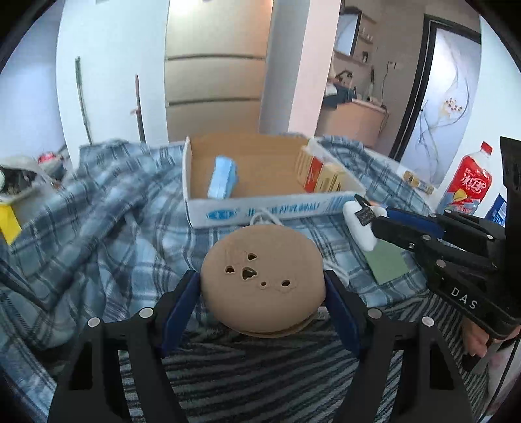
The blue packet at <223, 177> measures 2.7 cm across.
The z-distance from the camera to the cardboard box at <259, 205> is 21.6 cm.
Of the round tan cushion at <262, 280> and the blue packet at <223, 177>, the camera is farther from the blue packet.
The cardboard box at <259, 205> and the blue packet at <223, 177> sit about 5.0 cm from each other.
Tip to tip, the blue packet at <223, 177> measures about 4.2 cm.
